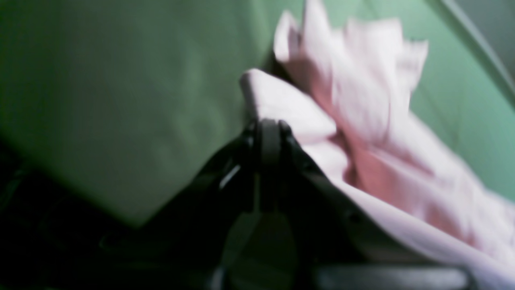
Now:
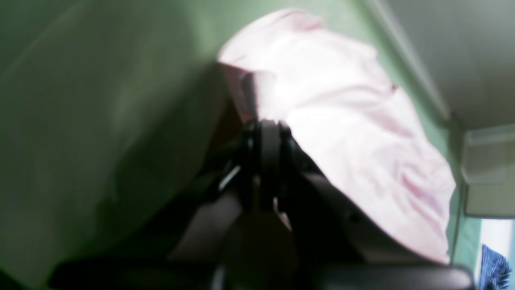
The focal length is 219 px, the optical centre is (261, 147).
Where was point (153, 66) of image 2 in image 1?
[222, 34]
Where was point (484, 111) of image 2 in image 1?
out of view
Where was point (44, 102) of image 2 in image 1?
[143, 56]
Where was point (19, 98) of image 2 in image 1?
[127, 52]
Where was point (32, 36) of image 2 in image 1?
[138, 12]
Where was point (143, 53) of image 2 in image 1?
[215, 25]
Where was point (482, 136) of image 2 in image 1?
out of view
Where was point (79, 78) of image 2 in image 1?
[168, 41]
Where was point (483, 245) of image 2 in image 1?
out of view
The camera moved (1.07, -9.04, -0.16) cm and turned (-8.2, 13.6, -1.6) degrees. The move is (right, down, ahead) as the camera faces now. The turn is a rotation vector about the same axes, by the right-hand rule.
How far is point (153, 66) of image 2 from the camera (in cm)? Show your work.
In image 1: (222, 34)
Lens distortion: small
Corrected for the turn = (222, 34) rotated by (8.2, -13.6, 1.6) degrees = (162, -23)
Disparity in y = -23 - 66 = -89 px
Pixels from centre = -23 - 147 = -170 px
Depth = (focal length * move down - pixels from centre * move ahead) / disparity = (219 * (-9.04) - (-170) * (-0.16)) / (-89) = (-1979.76 - 27.2) / (-89) = -2006.96 / (-89) = 22.6 cm
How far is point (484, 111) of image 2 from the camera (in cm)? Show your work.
In image 1: out of view, so can't triangulate
Depth ~ 64.5 cm
